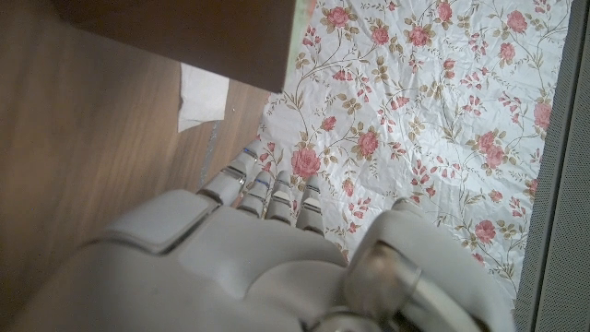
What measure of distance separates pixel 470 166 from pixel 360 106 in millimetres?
354

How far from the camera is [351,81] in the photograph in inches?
22.07

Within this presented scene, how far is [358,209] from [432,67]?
1.404 feet

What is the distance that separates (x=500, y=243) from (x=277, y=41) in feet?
2.633

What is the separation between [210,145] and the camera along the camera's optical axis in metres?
0.261

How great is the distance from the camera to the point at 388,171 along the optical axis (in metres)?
0.561

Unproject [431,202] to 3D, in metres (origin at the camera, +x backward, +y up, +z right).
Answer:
(-0.566, -0.075, 0.368)

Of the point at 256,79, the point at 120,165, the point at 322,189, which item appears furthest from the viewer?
the point at 322,189

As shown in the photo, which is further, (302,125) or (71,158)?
(302,125)

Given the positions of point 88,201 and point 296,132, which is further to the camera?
point 296,132

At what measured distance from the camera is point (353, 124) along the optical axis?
1.832 feet

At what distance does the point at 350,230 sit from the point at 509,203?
467 mm

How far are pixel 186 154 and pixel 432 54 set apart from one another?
2.254 ft

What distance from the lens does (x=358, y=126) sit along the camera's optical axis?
559 millimetres

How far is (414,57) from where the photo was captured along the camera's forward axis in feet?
1.889

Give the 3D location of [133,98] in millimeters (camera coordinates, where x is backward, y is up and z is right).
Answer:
(-129, 43, -104)

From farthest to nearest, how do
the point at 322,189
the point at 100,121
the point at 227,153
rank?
the point at 322,189 → the point at 227,153 → the point at 100,121

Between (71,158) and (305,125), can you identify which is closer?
(71,158)

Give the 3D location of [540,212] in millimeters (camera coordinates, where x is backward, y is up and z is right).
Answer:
(-1120, -199, 1322)

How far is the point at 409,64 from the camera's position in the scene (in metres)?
0.574

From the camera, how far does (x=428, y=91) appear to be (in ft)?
1.893

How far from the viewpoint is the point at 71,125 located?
9.8cm

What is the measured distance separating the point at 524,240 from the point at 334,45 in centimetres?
74.1
